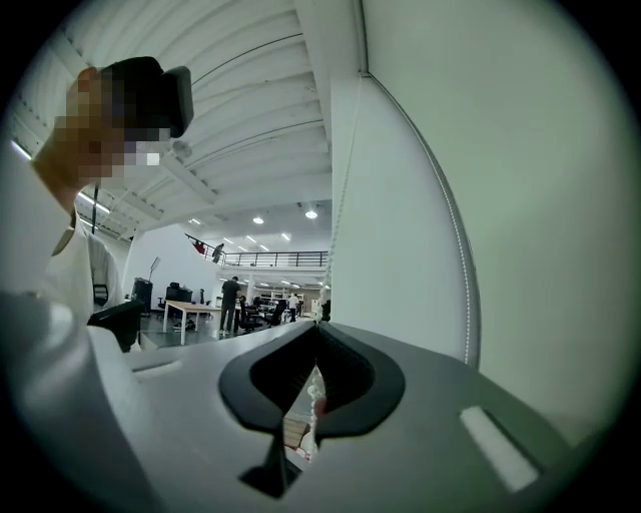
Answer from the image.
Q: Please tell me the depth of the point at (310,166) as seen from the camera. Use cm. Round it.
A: 148 cm
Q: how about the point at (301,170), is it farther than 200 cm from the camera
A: no
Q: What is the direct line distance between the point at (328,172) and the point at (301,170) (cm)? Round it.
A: 29 cm
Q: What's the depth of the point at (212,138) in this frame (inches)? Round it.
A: 42 in
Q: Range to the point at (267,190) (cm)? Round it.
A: 169 cm
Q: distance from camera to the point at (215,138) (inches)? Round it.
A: 43 in
